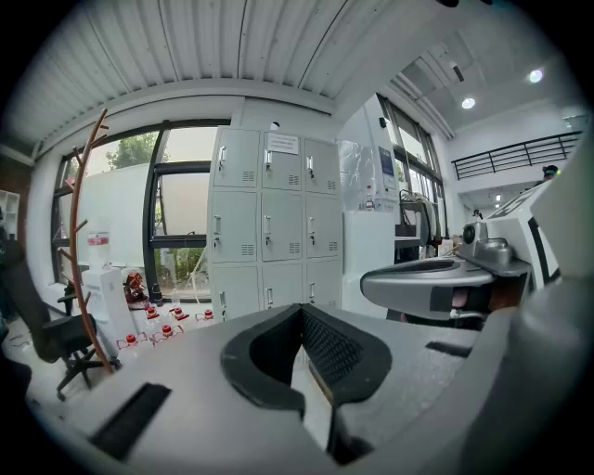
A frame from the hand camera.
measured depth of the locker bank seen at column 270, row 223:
83.4 centimetres
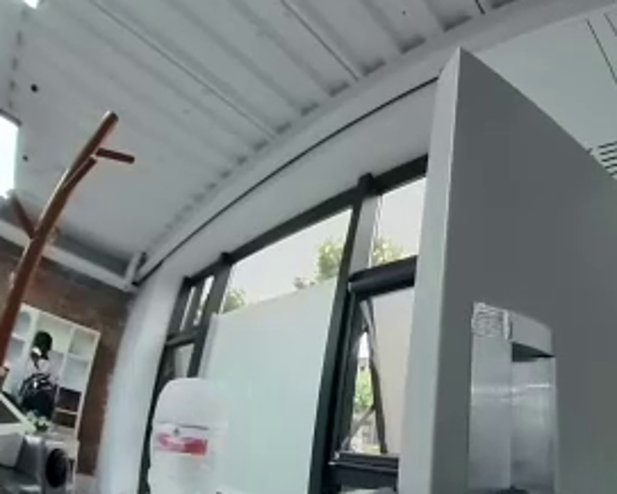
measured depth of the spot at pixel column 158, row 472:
113.4 centimetres
